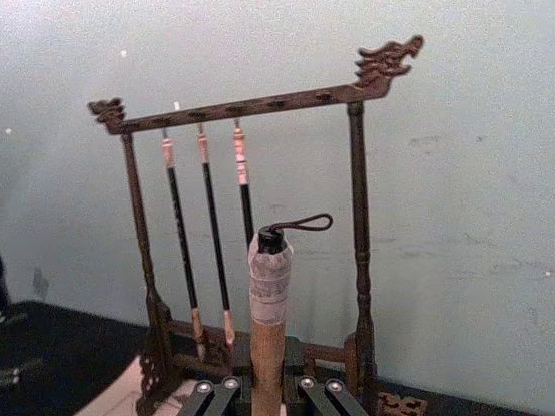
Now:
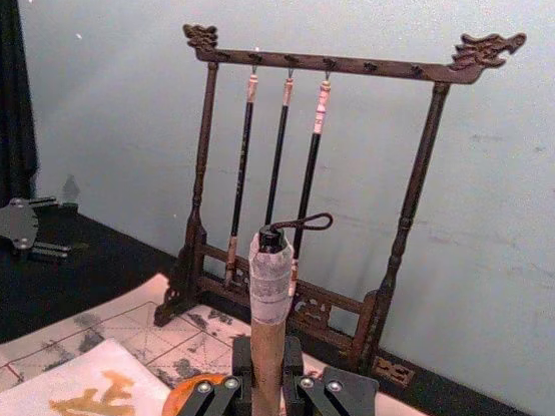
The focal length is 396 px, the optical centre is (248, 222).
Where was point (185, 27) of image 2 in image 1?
[91, 105]
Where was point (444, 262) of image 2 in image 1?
[422, 276]
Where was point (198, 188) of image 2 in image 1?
[148, 265]
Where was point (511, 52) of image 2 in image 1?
[413, 56]
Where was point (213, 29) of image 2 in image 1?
[118, 101]
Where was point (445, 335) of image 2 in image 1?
[447, 352]
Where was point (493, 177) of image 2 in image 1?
[444, 178]
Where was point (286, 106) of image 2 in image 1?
[206, 164]
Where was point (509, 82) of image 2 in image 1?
[430, 78]
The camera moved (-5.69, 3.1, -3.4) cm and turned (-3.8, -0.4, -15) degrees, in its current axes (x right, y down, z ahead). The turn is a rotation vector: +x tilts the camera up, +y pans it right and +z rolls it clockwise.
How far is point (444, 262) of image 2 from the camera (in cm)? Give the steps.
Same point in image 1: (422, 276)
Lens distortion: small
Corrected for the turn = (422, 276) rotated by (3.8, 0.4, 15) degrees = (407, 293)
Shift in x = 407 − 444 = -37 px
Pixels from centre = 407 − 248 = 159 px
Depth = (focal length × move right − pixels from centre × move ahead) / shift = (396 × (-5.69) − 159 × (-3.4)) / (-37) = (-2253.24 − (-540.6)) / (-37) = -1712.64 / (-37) = 46.3 cm
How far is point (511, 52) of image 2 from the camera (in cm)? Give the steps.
Same point in image 1: (413, 56)
Lens distortion: small
Corrected for the turn = (413, 56) rotated by (3.8, 0.4, 15) degrees = (463, 75)
Shift in x = 463 − 511 = -48 px
Pixels from centre = 463 − 248 = 215 px
Depth = (focal length × move right − pixels from centre × move ahead) / shift = (396 × (-5.69) − 215 × (-3.4)) / (-48) = (-2253.24 − (-731)) / (-48) = -1522.24 / (-48) = 31.7 cm
